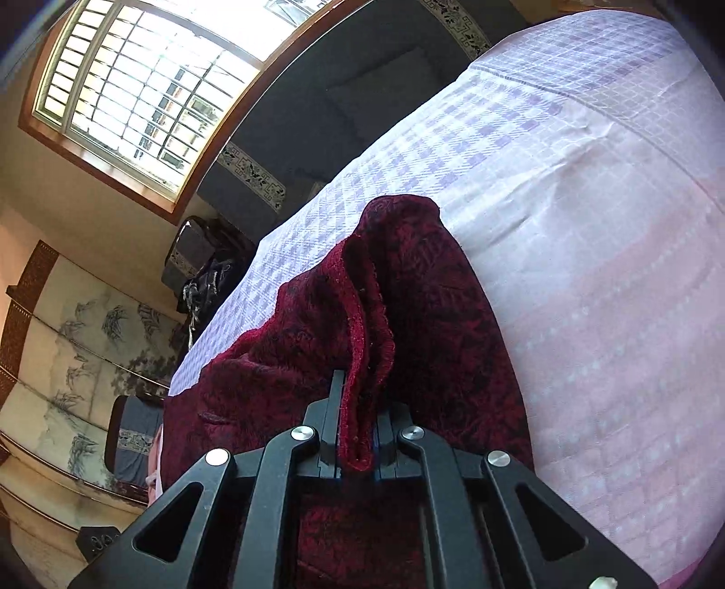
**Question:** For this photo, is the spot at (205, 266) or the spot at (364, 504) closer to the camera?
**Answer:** The spot at (364, 504).

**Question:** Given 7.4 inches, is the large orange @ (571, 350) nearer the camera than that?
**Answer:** Large orange not visible.

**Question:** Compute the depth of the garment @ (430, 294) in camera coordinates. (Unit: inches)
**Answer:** 3.8 inches.

